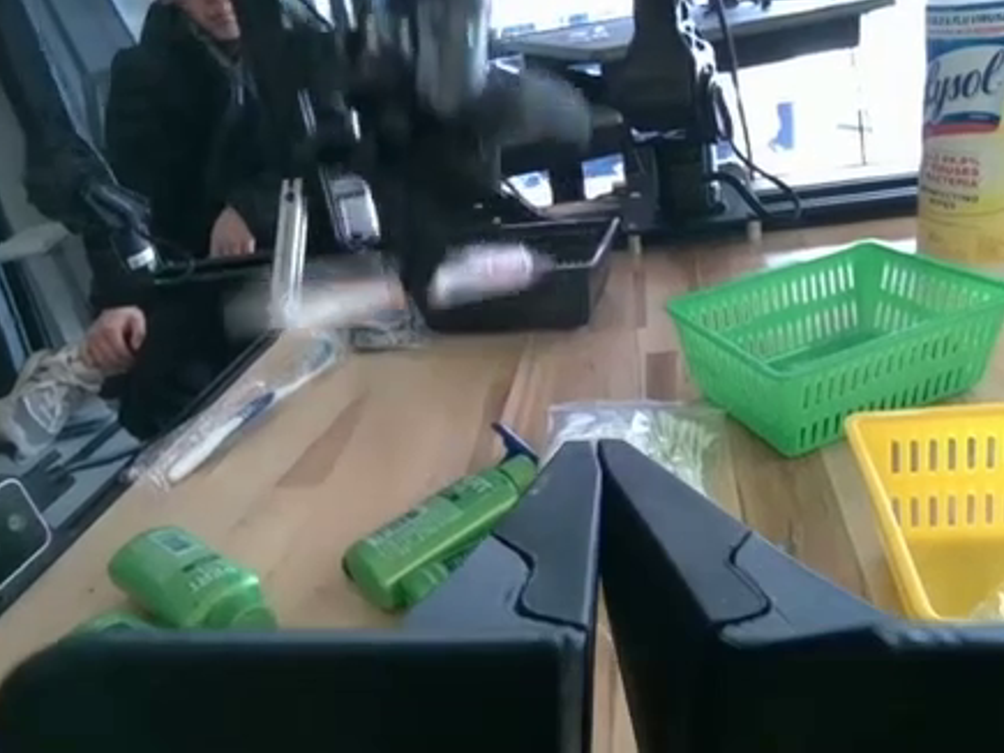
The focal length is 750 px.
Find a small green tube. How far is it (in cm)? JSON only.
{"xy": [414, 548], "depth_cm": 32.0}
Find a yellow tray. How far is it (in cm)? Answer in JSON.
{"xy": [988, 472], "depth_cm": 29.2}
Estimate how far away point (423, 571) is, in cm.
31.5
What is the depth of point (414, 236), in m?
0.427
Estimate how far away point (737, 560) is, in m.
0.069
